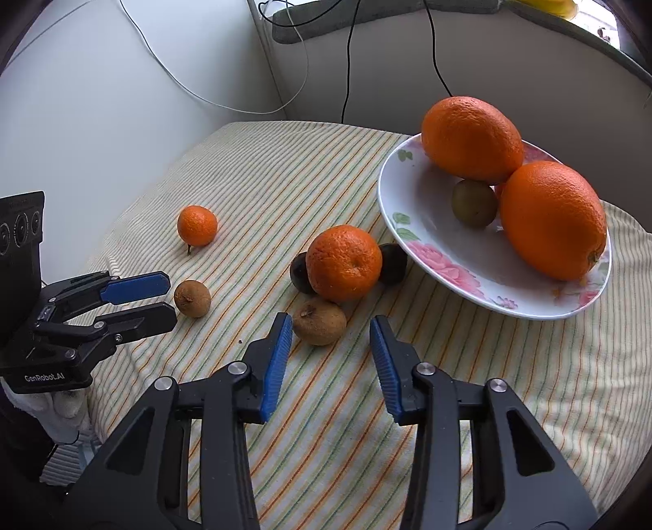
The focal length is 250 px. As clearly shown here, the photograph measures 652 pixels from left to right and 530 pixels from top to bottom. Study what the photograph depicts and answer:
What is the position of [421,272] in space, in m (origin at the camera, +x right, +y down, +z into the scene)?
(0.057, 0.009, 0.144)

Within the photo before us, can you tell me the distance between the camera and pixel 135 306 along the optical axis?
17.8cm

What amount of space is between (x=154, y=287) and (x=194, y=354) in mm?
62

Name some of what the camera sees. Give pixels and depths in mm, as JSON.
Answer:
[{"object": "mandarin", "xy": [344, 263], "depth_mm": 113}, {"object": "plate", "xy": [412, 228], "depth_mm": 134}]

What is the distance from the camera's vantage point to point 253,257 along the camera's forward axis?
0.18 m

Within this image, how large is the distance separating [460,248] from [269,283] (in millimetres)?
125

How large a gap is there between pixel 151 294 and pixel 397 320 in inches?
6.83

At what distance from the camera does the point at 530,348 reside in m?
0.10

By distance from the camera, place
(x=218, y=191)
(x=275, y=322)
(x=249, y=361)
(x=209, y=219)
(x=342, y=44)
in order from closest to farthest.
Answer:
(x=249, y=361) < (x=275, y=322) < (x=209, y=219) < (x=218, y=191) < (x=342, y=44)

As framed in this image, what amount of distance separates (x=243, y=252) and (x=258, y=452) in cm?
14.1

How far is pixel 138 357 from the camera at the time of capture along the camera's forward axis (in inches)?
5.47

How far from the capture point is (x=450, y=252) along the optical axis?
13.3 cm

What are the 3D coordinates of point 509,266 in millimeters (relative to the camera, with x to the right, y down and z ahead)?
(109, 5, 122)

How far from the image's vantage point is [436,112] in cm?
12.9

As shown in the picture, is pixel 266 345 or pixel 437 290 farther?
pixel 437 290

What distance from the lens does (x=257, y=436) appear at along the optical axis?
102 mm

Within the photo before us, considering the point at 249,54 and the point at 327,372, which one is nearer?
the point at 327,372

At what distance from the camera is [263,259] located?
0.581ft
